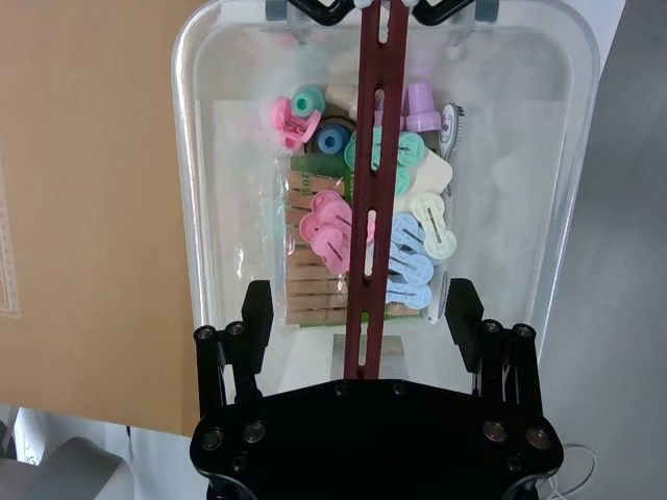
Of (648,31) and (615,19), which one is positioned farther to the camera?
(648,31)

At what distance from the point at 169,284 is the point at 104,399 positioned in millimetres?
190

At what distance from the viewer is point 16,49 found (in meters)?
0.374

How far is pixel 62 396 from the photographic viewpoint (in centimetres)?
50.5

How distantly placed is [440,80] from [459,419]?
10.10 inches

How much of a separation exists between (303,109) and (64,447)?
560 mm

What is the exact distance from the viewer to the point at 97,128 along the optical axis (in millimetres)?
392

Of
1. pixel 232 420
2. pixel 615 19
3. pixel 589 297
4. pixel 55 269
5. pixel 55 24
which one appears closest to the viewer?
pixel 232 420

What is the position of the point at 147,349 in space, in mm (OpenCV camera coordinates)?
(-214, 115, 473)

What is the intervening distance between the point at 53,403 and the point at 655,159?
1.176 metres

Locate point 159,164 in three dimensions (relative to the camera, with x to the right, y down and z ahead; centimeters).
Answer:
(-16.7, -8.5, 39.8)

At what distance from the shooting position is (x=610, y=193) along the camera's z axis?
35.62 inches

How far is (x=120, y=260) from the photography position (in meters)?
0.437

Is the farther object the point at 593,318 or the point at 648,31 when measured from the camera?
the point at 593,318

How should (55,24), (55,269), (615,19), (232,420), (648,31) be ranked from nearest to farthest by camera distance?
(232,420) → (615,19) → (55,24) → (55,269) → (648,31)

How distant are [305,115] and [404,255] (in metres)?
0.134

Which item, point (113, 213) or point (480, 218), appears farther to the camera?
point (113, 213)

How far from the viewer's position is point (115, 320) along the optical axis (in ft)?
1.518

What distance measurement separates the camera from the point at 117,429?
68.1 centimetres

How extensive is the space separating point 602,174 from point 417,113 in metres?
0.803

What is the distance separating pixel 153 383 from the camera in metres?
0.488

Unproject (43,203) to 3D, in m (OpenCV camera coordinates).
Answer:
(-0.300, -0.049, 0.422)

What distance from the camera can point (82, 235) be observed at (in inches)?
16.95
